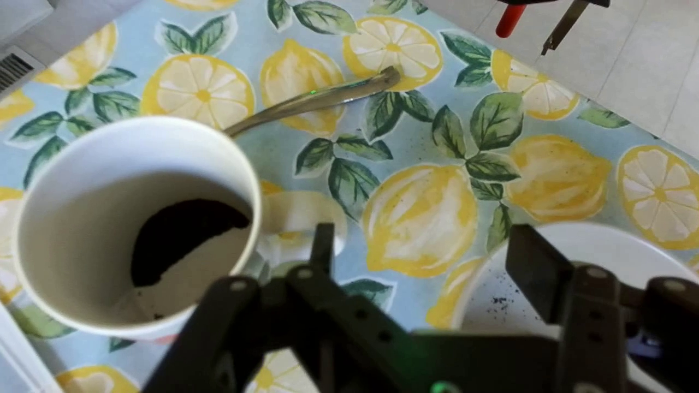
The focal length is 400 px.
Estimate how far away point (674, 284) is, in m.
0.11
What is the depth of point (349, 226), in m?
0.25
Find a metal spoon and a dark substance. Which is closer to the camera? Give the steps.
Metal spoon: at (326, 97), depth ≈ 28.2 cm
Dark substance: at (195, 220), depth ≈ 22.1 cm
Compare the depths: 22.1 < 28.2
Closer: dark substance
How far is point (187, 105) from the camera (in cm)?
27.4
